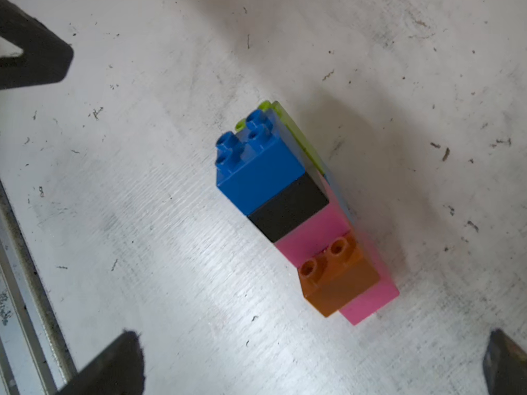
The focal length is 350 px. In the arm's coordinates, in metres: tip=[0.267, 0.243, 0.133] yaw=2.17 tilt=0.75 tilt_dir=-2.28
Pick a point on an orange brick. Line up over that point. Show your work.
Orange brick: pixel (338, 273)
Going straight down, the gripper lands at: (358, 308)
Offset right in the picture ≈ -0.004 m
Offset up in the picture ≈ 0.017 m
Picture right, in the arm's axes = (cos(yaw), sin(yaw)) = (cos(2.17), sin(2.17)) = (-0.564, 0.826)
Picture up, in the arm's axes = (-sin(yaw), cos(yaw)) = (-0.826, -0.564)
Move = offset right · picture right + offset up · picture up = -0.004 · (-0.564, 0.826) + 0.017 · (-0.826, -0.564) = (-0.012, -0.013) m
Goal = tip + move = (0.267, 0.243) + (-0.012, -0.013) = (0.255, 0.230) m
Length of the move = √((-0.012)² + (-0.013)²) = 0.018 m
Lined up to begin with (within 0.02 m)? 0.018 < 0.02, so yes
